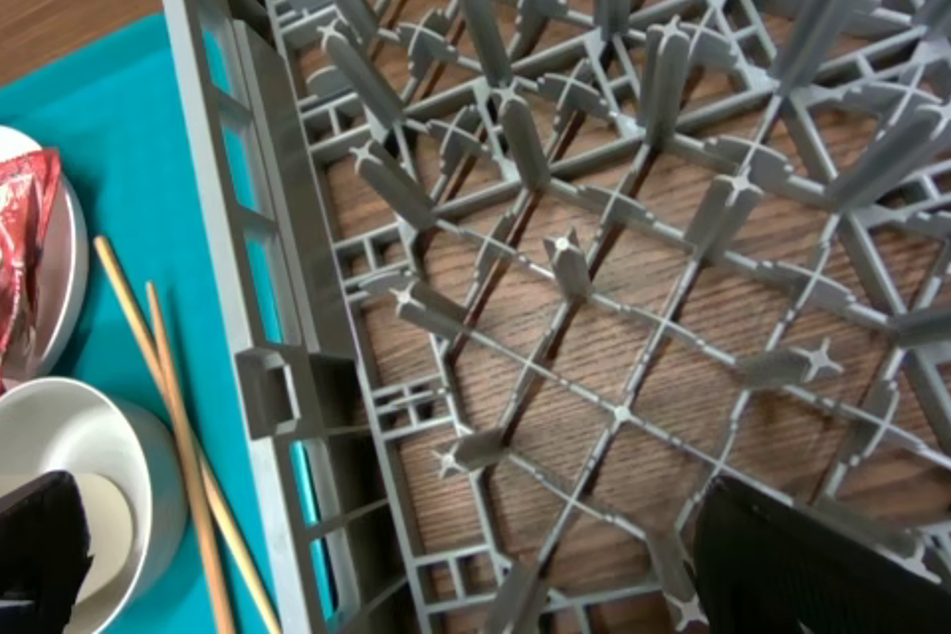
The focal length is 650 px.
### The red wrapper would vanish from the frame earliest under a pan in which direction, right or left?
right

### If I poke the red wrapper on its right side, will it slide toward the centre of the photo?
no

